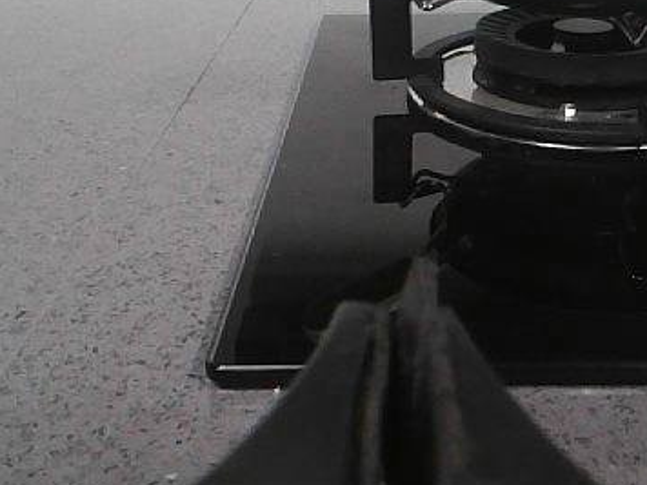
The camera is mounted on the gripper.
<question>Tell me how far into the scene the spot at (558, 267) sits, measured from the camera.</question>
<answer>In camera coordinates, the spot at (558, 267) has a depth of 29.8cm.</answer>
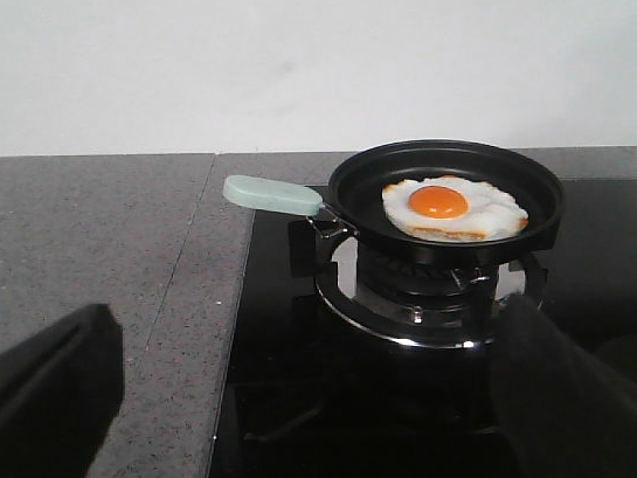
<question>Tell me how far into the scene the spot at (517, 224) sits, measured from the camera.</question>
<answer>In camera coordinates, the spot at (517, 224) has a depth of 39.2cm.</answer>
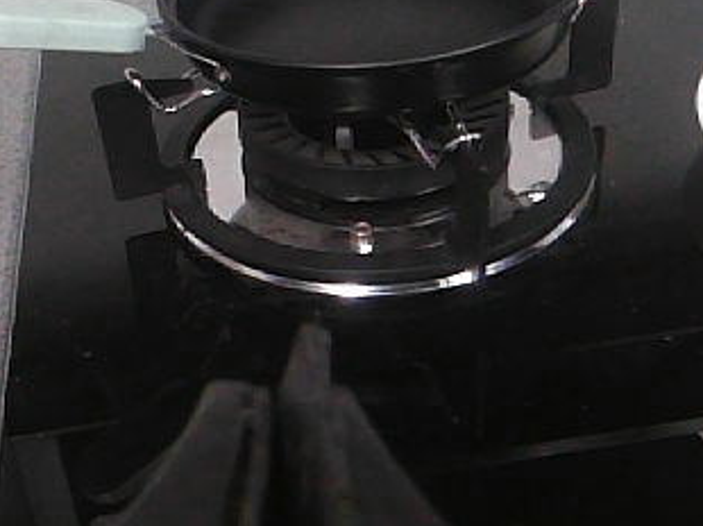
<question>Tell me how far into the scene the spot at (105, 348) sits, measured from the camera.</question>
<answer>In camera coordinates, the spot at (105, 348) has a depth of 39.1cm.</answer>
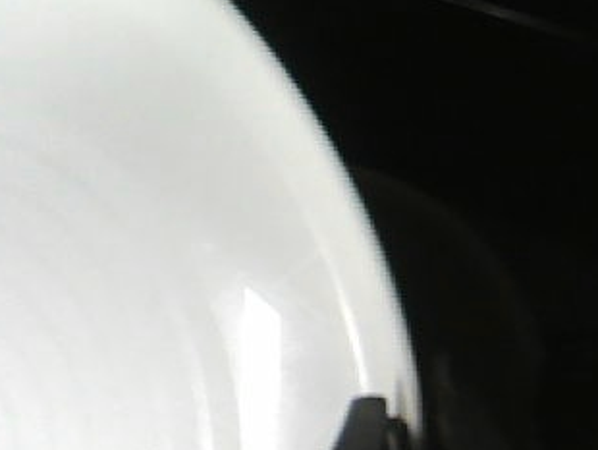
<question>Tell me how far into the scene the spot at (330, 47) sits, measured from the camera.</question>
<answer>In camera coordinates, the spot at (330, 47) has a depth of 24.6cm.</answer>
